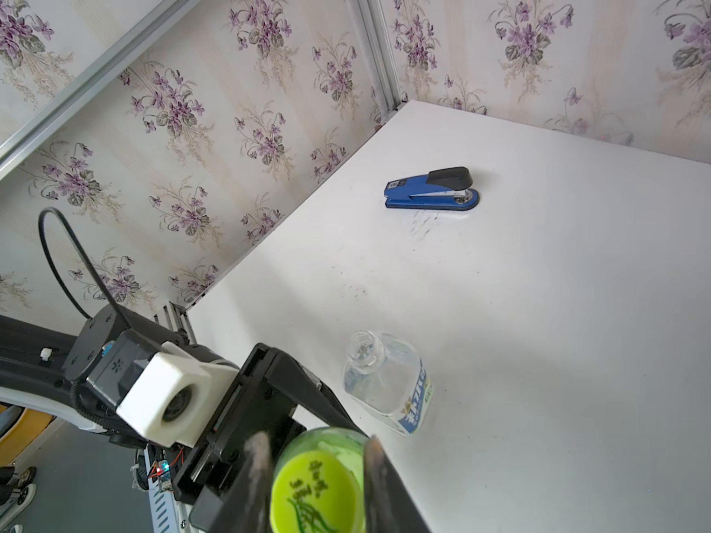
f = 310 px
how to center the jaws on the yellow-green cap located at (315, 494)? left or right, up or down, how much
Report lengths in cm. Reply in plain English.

Slide 0.1 centimeters right and 1.2 centimeters down.

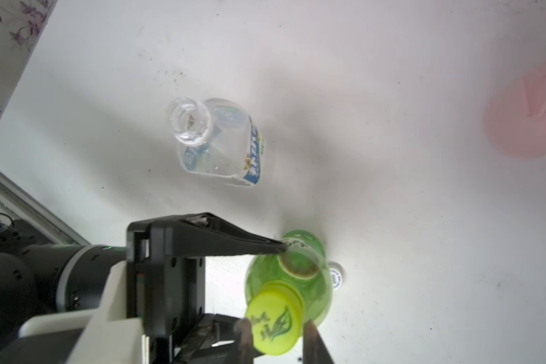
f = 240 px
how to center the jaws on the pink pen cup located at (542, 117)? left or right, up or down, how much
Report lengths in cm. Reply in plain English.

Slide 28.2 centimeters right and 4.8 centimeters up.

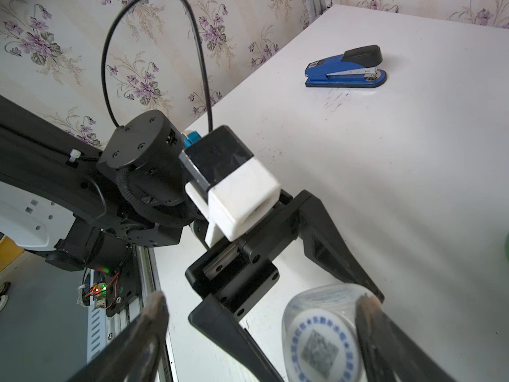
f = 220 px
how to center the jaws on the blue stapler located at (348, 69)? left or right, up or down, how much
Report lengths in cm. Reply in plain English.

Slide 16.8 centimeters right and 7.5 centimeters up.

